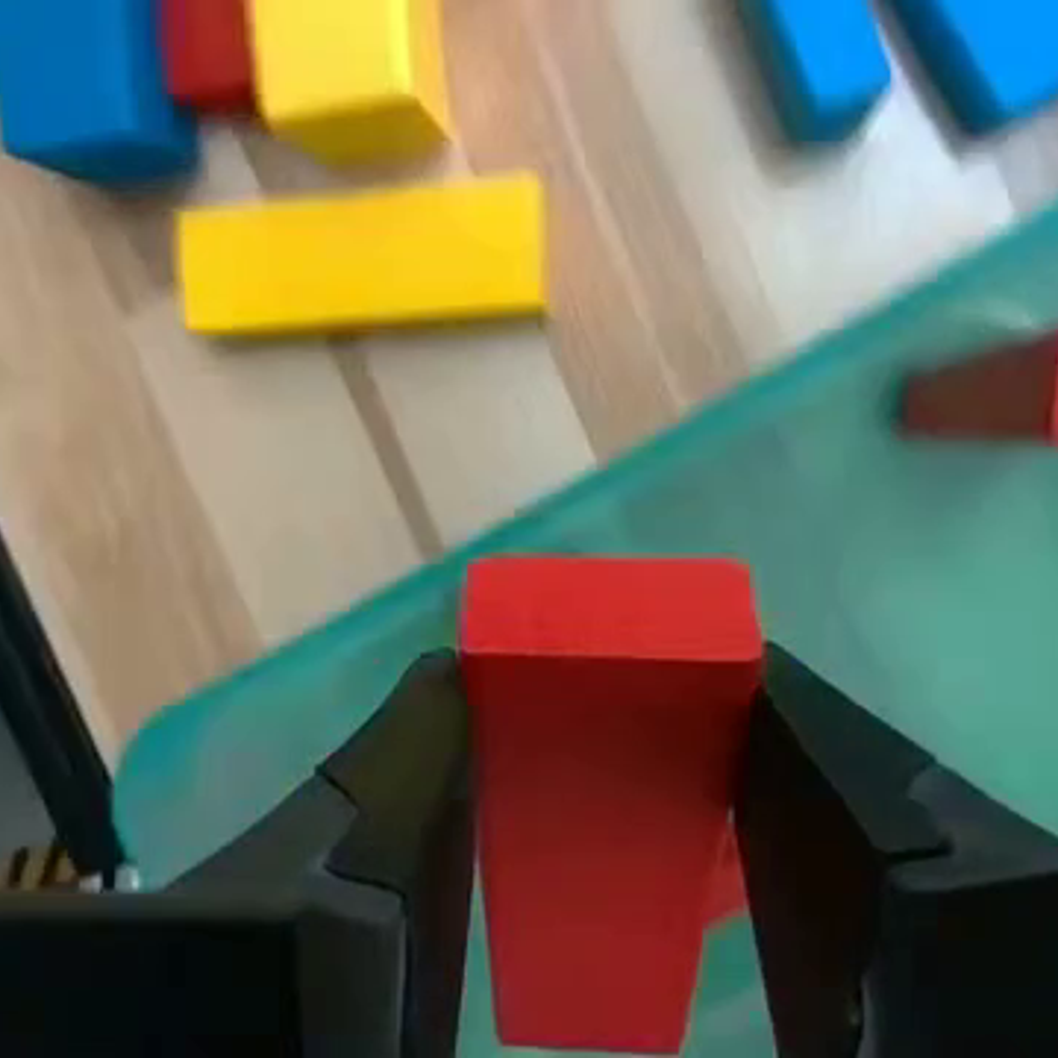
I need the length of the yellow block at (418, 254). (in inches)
~2.9 inches.
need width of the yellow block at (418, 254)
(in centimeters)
~2.5 centimeters.
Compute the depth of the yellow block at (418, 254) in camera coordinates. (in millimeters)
~185 millimeters.
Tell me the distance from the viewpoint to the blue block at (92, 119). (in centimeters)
~18.1 centimeters.
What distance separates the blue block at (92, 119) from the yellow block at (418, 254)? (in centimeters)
~6.7 centimeters.
